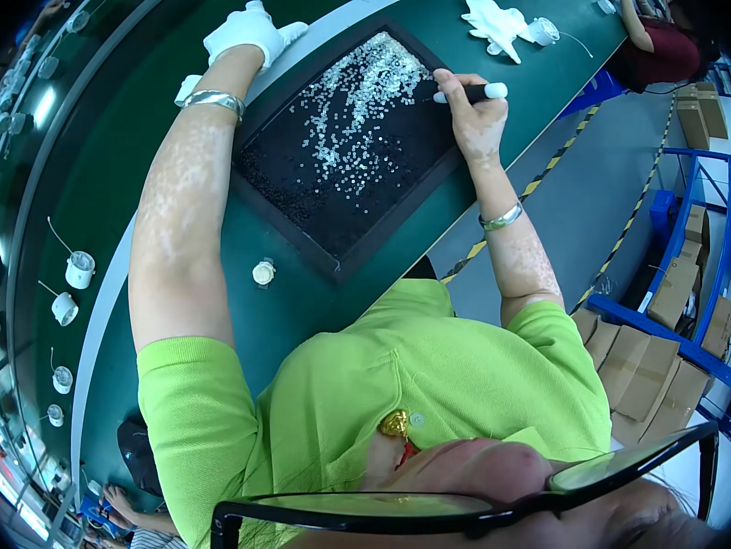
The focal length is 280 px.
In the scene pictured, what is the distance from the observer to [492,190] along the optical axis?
293 mm

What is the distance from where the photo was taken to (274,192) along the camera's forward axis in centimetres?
30.0

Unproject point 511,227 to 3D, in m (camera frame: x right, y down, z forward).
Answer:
(0.177, -0.059, 0.306)

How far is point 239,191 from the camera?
0.293m

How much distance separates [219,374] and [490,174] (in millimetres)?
322

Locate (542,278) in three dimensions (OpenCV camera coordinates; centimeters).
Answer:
(22.5, 0.2, 30.8)

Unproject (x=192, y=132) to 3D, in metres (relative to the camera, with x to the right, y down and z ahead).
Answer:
(-0.132, -0.112, 0.165)

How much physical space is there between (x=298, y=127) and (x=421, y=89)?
0.531ft

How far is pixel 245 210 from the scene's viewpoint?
0.304 meters

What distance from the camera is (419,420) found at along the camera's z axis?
0.195 metres

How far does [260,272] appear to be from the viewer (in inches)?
12.62

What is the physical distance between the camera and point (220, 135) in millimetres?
183

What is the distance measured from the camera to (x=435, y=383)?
0.691 feet

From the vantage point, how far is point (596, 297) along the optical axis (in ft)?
4.666

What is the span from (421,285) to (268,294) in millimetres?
259
